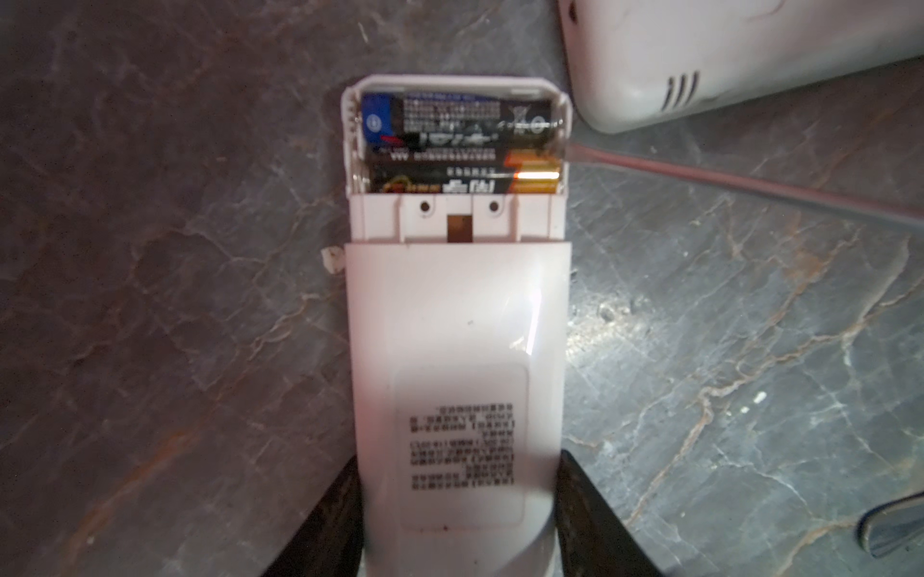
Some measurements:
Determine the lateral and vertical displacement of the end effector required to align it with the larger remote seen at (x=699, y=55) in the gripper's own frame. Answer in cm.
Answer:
5.4 to the right, 9.8 up
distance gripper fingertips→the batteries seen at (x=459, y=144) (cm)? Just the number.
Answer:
8.4
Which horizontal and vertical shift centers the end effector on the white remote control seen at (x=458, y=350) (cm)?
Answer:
0.1 to the right, 4.1 up
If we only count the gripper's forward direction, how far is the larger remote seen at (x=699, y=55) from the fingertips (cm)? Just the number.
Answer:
2.3
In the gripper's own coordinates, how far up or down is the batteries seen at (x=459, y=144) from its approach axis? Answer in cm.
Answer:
8.2 up
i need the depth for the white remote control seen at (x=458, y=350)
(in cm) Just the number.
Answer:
7.6
